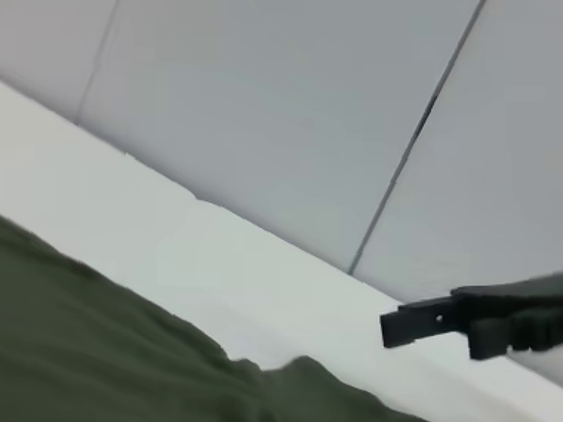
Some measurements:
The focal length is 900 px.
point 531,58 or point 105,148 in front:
point 531,58
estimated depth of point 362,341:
80.4 centimetres
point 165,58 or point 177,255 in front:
point 177,255
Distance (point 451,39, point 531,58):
8.0 centimetres
